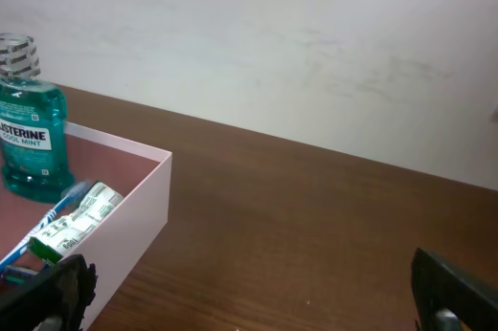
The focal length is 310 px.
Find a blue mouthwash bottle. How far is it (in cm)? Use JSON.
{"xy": [25, 100], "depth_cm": 28.8}
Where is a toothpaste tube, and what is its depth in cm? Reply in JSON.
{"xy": [63, 233], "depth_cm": 26.8}
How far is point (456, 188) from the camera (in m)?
0.57
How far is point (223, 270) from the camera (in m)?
0.31
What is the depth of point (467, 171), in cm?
58.8
